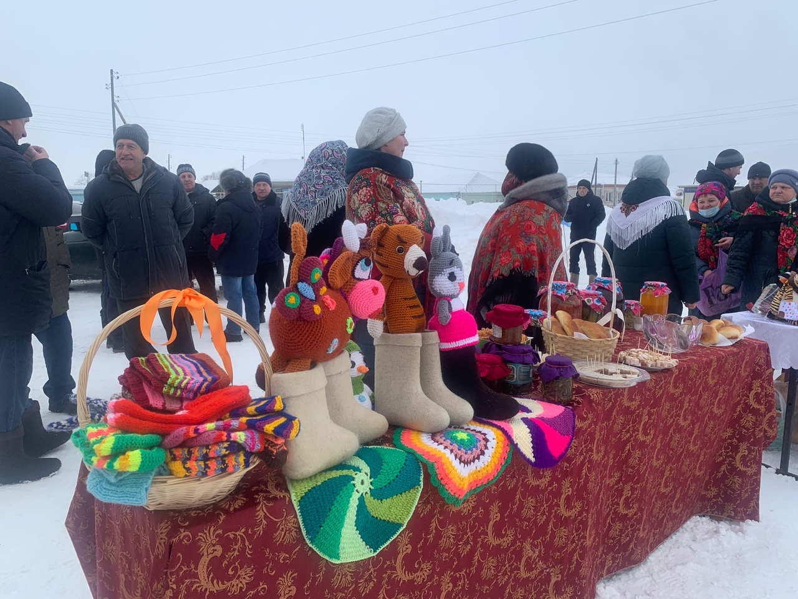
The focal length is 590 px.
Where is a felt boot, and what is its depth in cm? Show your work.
Location: (312, 424)
Endpoints: (298, 372), (323, 469)
Span in the image = sqrt((323 - 298)^2 + (469 - 372)^2) = 100 px
Real span: about 22.4 cm
Distance from the camera = focal length * real span / span in the image = 590 * 22.4 / 100 = 132.2 cm
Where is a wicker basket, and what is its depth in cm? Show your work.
Location: (176, 485)
Endpoints: (134, 309), (202, 504)
Span in the image = sqrt((202 - 134)^2 + (504 - 309)^2) = 207 px
Real span: about 40.3 cm
Distance from the camera = focal length * real span / span in the image = 590 * 40.3 / 207 = 114.9 cm
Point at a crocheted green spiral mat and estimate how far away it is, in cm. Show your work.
Location: (358, 502)
Endpoints: (303, 534), (419, 465)
Span in the image = sqrt((419 - 303)^2 + (534 - 465)^2) = 135 px
Real span: about 30.5 cm
Distance from the camera = focal length * real span / span in the image = 590 * 30.5 / 135 = 133.3 cm
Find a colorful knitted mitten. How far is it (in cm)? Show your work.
Location: (180, 418)
Endpoints: (108, 422), (250, 399)
Span in the image = sqrt((250 - 108)^2 + (422 - 399)^2) = 144 px
Real span: about 28.3 cm
Distance from the camera = focal length * real span / span in the image = 590 * 28.3 / 144 = 116.0 cm
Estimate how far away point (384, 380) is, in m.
1.601
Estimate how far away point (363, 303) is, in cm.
142.2
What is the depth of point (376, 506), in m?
1.353
